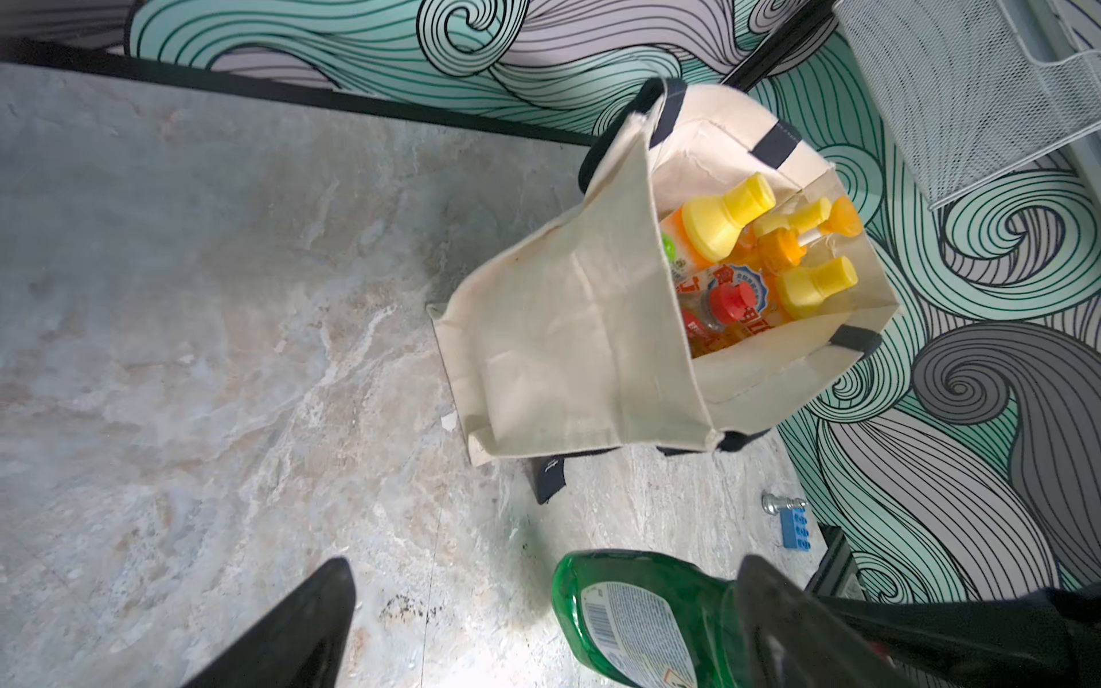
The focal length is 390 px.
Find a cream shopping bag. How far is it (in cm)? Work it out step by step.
Location: (565, 333)
Edges: (554, 219), (768, 427)
Size in pixels = sqrt((768 - 554)**2 + (427 - 219)**2) = 298 px
Physical size ~ 16.5 cm
Distance = focal length * physical size / size in pixels = 390 * 16.5 / 298 = 21.6 cm
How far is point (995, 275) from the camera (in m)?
0.50
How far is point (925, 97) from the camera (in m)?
0.47
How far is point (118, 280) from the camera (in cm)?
25.9
